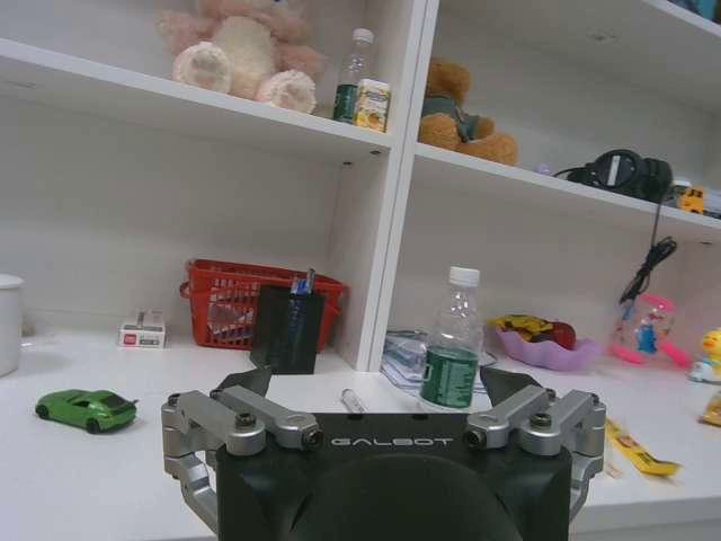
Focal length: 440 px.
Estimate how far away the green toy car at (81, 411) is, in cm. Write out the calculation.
Real size ≈ 8.2 cm
Endpoints: (35, 411), (135, 411)
Size in the image = 135 − 35 = 100 px
Distance from the camera = focal length × real size ÷ size in the image = 440 × 8.2 ÷ 100 = 36.1 cm
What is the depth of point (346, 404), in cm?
51.2
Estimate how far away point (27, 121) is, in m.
0.681
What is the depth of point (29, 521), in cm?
25.3
